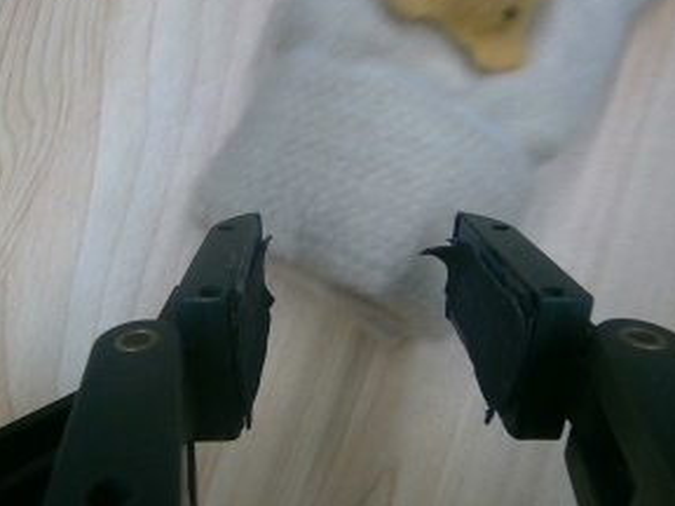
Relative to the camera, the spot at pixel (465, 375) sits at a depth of 15.2 cm.
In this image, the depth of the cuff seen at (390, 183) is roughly 14.5 cm.
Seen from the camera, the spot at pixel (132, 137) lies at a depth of 16.4 cm.
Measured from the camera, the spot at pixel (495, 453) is 14.9 cm away.
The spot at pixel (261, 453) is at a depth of 15.0 cm.
